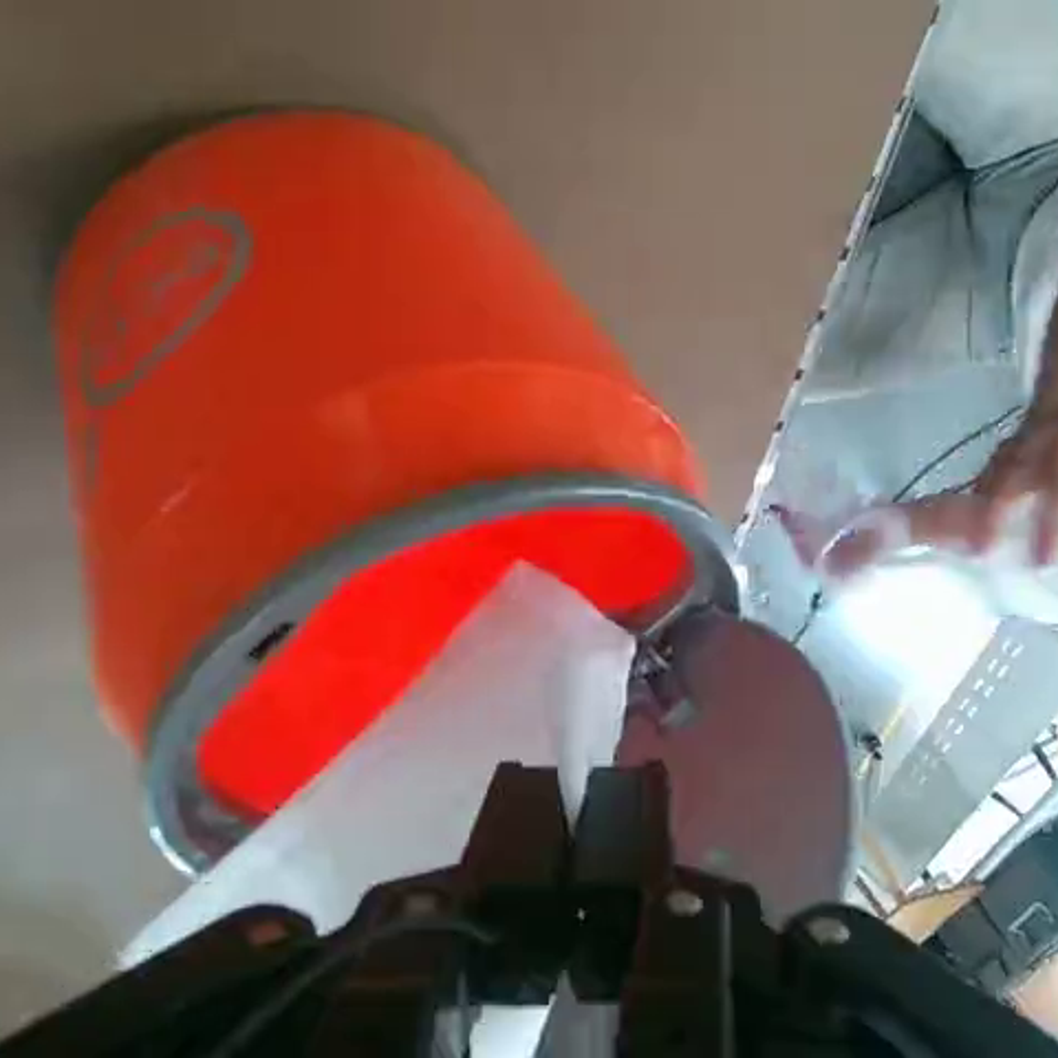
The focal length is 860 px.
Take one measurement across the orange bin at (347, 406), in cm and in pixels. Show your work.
Actual size ≈ 14.5 cm
Opposite edges: (83, 555), (582, 311)
Size in pixels = √((582 − 83)² + (555 − 311)²) = 555 px
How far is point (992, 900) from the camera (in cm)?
235.4
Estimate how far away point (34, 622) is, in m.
0.38
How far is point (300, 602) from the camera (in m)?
0.17
